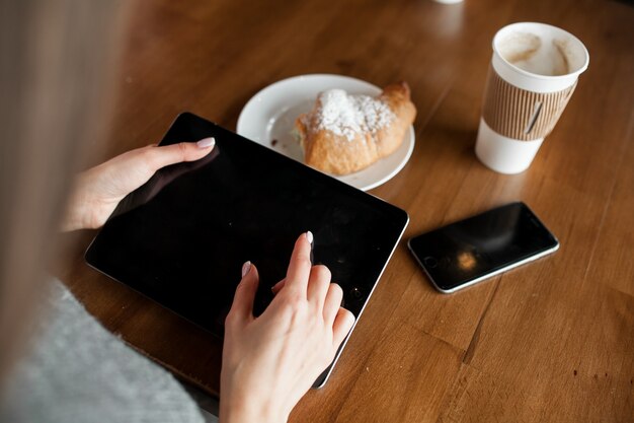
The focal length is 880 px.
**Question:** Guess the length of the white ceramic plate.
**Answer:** ~0.179 m.

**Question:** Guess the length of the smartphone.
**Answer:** ~0.126 m.

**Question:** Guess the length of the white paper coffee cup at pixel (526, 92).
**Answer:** ~0.151 m.

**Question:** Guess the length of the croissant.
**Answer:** ~0.120 m.

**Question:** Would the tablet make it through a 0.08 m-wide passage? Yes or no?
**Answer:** No.

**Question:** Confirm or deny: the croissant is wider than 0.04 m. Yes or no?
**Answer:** Yes.

